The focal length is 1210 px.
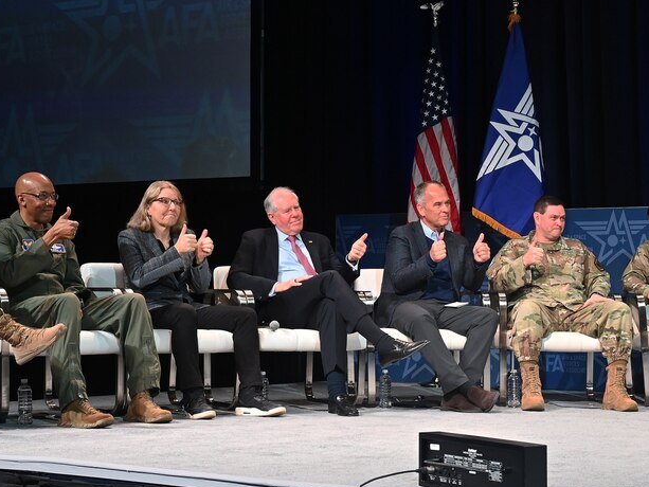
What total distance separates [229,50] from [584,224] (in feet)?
7.00

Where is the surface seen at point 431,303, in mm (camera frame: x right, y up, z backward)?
(503, -281, -5741)

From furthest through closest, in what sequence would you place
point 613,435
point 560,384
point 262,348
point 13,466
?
point 560,384
point 262,348
point 613,435
point 13,466

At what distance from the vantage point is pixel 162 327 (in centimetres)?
506

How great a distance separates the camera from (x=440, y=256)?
5.50 metres

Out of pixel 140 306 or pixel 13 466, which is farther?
pixel 140 306

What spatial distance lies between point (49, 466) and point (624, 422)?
100 inches

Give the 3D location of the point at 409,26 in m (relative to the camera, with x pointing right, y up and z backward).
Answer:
(0.55, 1.41, -7.84)

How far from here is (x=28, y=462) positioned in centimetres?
335

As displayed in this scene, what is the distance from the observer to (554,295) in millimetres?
5802

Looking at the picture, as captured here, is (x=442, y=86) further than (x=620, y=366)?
Yes

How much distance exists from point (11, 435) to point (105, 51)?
3.07 m

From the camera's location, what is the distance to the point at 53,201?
4.87 metres

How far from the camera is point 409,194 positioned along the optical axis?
7.72 meters

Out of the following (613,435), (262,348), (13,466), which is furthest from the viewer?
(262,348)

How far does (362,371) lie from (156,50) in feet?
7.13

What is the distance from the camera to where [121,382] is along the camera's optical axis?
4948mm

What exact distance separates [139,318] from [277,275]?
101 centimetres

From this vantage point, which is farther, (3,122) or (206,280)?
(3,122)

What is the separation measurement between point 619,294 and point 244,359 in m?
1.96

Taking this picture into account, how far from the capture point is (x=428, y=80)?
738 cm

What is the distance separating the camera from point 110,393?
22.5 feet

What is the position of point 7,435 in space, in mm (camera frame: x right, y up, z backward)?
(-1107, -672, -4194)
